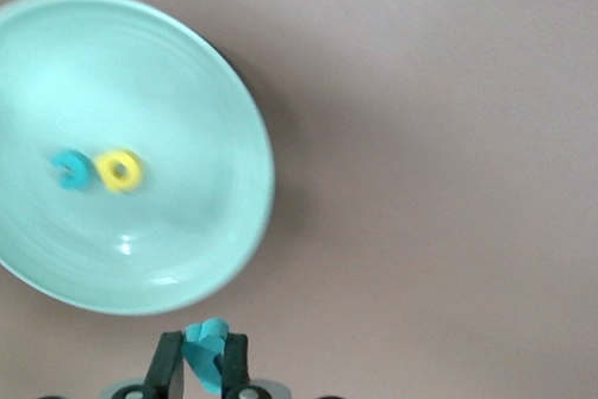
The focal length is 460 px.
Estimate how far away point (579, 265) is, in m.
0.290
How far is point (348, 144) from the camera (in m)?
0.272
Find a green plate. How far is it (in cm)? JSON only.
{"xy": [169, 97], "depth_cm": 26.5}
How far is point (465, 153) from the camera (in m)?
0.268
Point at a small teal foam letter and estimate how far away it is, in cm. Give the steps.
Location: (207, 362)
Endpoints: (200, 381), (207, 320)
Size in pixels = sqrt((207 - 200)^2 + (381 - 320)^2) = 61 px
Actual size ≈ 2.0 cm
Distance from the camera = focal length * actual size / size in pixels = 460 * 2.0 / 61 = 15.1 cm
